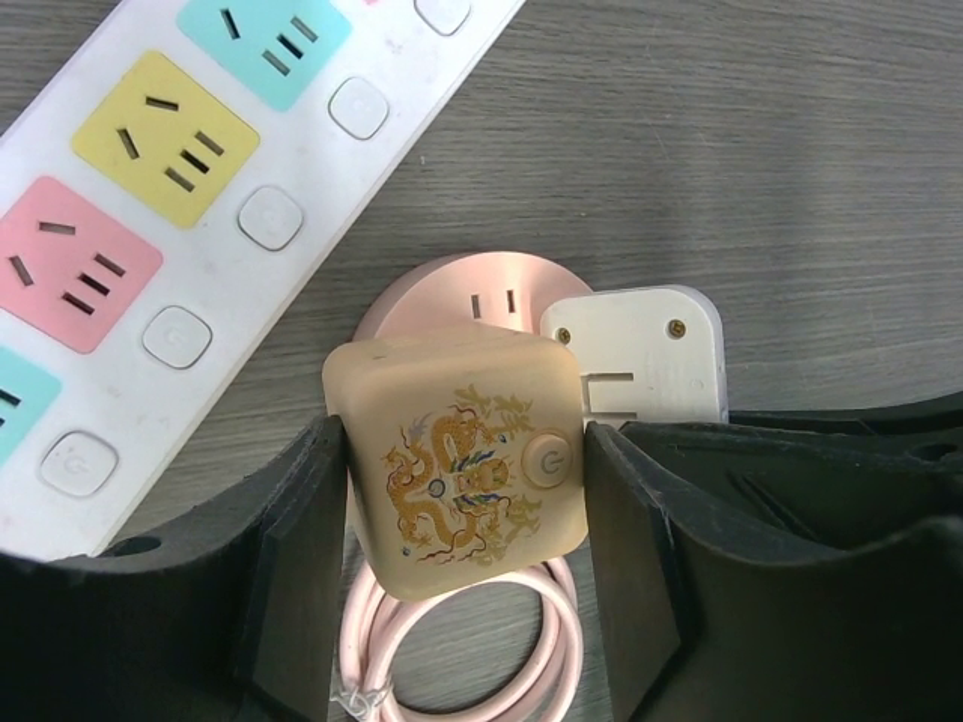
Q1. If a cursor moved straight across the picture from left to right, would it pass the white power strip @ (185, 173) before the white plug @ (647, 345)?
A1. yes

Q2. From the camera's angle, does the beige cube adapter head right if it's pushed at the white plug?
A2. yes

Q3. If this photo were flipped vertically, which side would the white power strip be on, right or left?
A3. left

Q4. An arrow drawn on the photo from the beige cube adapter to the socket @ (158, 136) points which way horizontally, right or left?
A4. left

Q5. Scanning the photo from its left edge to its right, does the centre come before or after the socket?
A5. after

